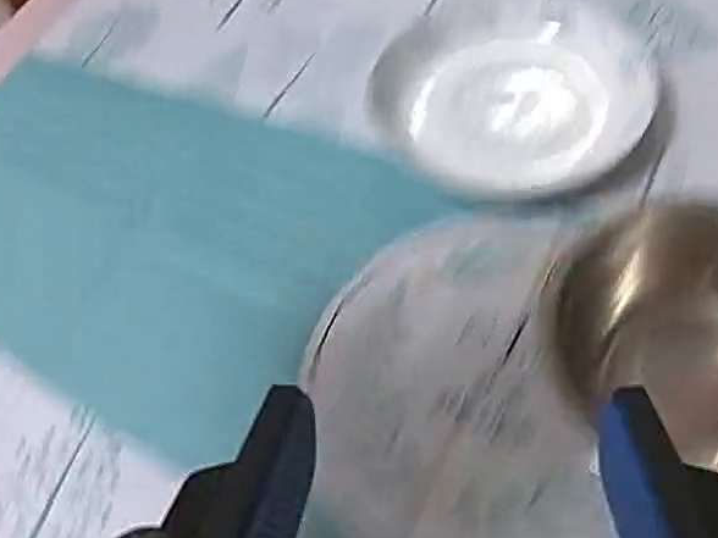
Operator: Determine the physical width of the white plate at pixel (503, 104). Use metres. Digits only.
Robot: 0.184
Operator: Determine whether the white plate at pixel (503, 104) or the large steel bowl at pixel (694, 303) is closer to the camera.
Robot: large steel bowl
